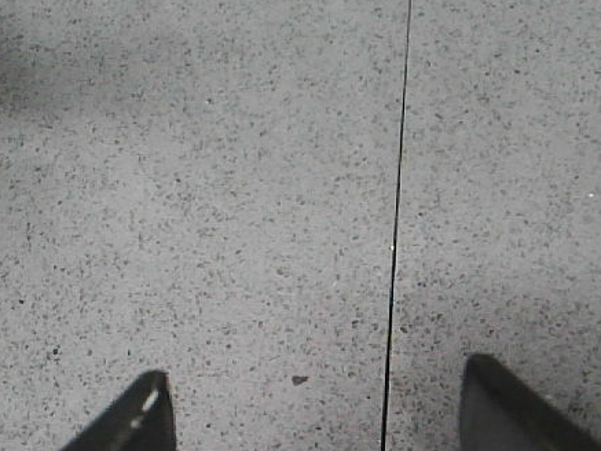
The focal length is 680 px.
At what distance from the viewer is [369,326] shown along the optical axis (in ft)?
1.08

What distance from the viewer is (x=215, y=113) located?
15.07 inches

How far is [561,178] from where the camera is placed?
1.130ft

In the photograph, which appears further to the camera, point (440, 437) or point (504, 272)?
point (504, 272)

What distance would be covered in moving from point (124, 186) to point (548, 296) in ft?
0.75

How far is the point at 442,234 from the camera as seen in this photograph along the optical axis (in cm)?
34.1

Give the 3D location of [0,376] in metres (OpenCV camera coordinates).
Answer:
(-0.150, 0.075, 0.343)

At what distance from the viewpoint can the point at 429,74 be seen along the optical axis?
375 millimetres

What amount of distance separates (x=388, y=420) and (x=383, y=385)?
0.02m

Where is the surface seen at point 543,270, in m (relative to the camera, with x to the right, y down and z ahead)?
(0.118, 0.022, 0.328)

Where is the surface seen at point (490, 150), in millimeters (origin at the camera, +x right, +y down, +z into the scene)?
(100, -39, 354)

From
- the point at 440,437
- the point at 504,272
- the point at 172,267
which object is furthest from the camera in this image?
the point at 172,267

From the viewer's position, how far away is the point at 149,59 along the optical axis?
1.316 ft

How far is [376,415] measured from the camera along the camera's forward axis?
314 mm

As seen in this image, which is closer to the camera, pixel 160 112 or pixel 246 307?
pixel 246 307

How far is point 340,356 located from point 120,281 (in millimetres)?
121

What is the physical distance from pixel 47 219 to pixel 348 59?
18.8 centimetres

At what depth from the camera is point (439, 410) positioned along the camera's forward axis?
312 millimetres

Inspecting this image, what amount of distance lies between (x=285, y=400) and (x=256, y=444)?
2.4 cm

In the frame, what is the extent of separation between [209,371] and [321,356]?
55 mm

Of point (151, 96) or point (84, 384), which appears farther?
point (151, 96)

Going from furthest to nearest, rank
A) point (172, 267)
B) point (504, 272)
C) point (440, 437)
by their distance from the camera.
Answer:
point (172, 267)
point (504, 272)
point (440, 437)

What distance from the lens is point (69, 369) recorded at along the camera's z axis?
340mm
